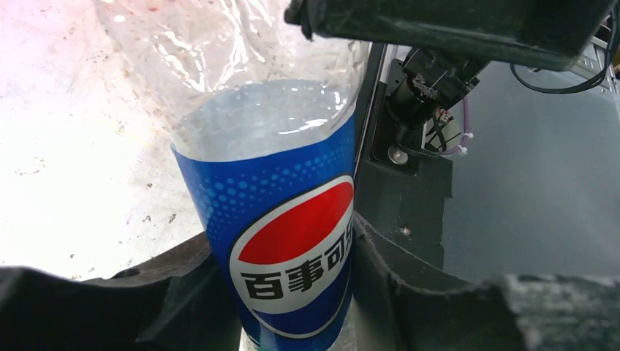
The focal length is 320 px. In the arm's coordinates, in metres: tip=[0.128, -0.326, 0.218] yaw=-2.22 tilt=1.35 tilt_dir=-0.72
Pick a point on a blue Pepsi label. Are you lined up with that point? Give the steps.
Blue Pepsi label: at (274, 199)
Going straight down, the gripper lands at: (297, 215)
Offset right in the image ≈ -0.022 m
Offset up in the image ≈ -0.022 m (measured in the arm's xy plane; from this camera angle, the point appears above the landing spot)
Image right, in the arm's axes = (cos(yaw), sin(yaw)) = (cos(-2.22), sin(-2.22)) = (-0.605, -0.797)
Image up, in the arm's axes = (-sin(yaw), cos(yaw)) = (0.797, -0.605)
Move = offset right · image right + offset up · image up = -0.022 · (-0.605, -0.797) + (-0.022) · (0.797, -0.605) = (-0.004, 0.031) m
Target = tip + move = (0.128, -0.326) + (-0.004, 0.031) = (0.124, -0.295) m
Length of the move = √((-0.004)² + 0.031²) = 0.031 m
Lined up (within 0.02 m)? 0.031 ≥ 0.02, so no
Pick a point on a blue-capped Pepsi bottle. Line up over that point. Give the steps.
Blue-capped Pepsi bottle: at (248, 88)
Going straight down, the gripper lands at: (297, 215)
Offset right in the image ≈ -0.032 m
Offset up in the image ≈ -0.001 m
Image right, in the arm's axes = (cos(yaw), sin(yaw)) = (cos(-2.22), sin(-2.22)) = (-0.605, -0.797)
Image up, in the arm's axes = (-sin(yaw), cos(yaw)) = (0.797, -0.605)
Move = offset right · image right + offset up · image up = -0.032 · (-0.605, -0.797) + (-0.001) · (0.797, -0.605) = (0.019, 0.026) m
Target = tip + move = (0.128, -0.326) + (0.019, 0.026) = (0.147, -0.300) m
Length of the move = √(0.019² + 0.026²) = 0.032 m
Lined up before the move (within 0.02 m)? 0.032 ≥ 0.02, so no
